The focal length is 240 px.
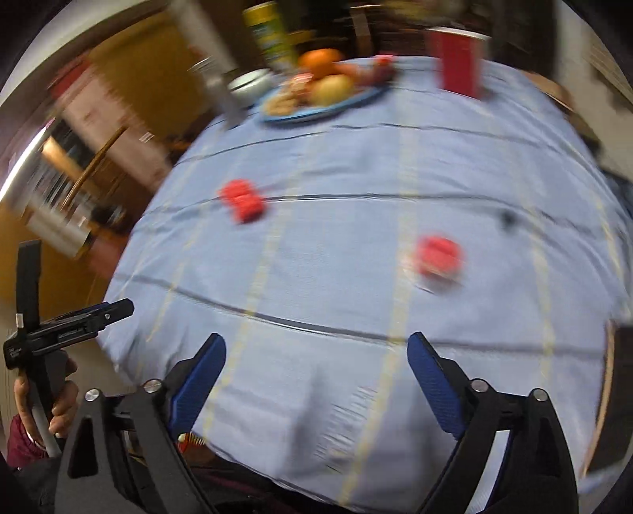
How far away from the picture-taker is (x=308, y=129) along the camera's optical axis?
1.291 feet

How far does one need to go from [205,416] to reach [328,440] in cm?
13.8

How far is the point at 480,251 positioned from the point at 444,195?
0.264ft

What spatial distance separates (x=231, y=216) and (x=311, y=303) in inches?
7.66

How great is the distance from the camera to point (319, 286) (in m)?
0.246

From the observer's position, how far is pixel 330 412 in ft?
0.609

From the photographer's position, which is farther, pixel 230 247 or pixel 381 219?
pixel 230 247

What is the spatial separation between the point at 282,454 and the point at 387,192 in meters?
0.301

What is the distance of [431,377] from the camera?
0.277 ft

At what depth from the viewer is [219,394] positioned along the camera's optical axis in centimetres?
22.0

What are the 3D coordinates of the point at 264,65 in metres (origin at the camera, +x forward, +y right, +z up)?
(1.581, -0.488, 1.844)

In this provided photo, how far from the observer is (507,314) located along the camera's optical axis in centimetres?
17.1

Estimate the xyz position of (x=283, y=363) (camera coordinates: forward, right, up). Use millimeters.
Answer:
(220, -33, -90)

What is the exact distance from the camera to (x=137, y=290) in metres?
0.346

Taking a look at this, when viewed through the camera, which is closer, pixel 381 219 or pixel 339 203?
pixel 381 219

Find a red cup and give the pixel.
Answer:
(459, 63)

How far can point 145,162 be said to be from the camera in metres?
1.397

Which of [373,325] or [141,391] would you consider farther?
[373,325]
